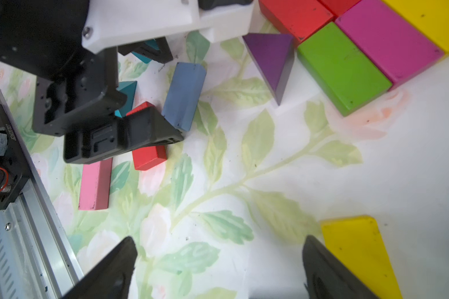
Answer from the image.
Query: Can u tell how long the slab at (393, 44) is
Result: Somewhere around 5.9 cm.
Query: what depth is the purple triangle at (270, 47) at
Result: Depth: 14.1 cm.
